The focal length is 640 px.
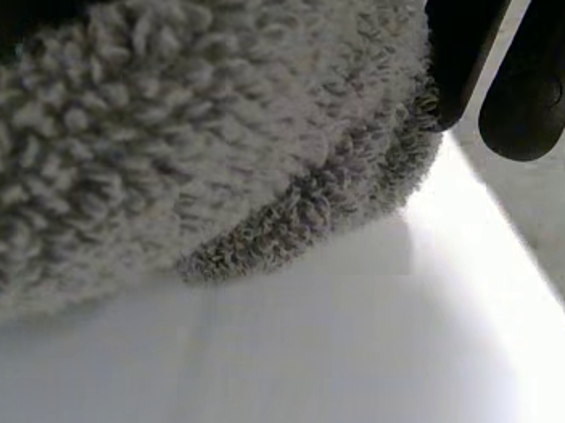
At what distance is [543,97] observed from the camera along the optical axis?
0.383 ft

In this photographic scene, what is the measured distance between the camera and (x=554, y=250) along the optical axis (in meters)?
0.56

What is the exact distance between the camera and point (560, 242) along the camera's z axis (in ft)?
1.81

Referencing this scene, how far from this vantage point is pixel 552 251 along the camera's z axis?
0.56 meters
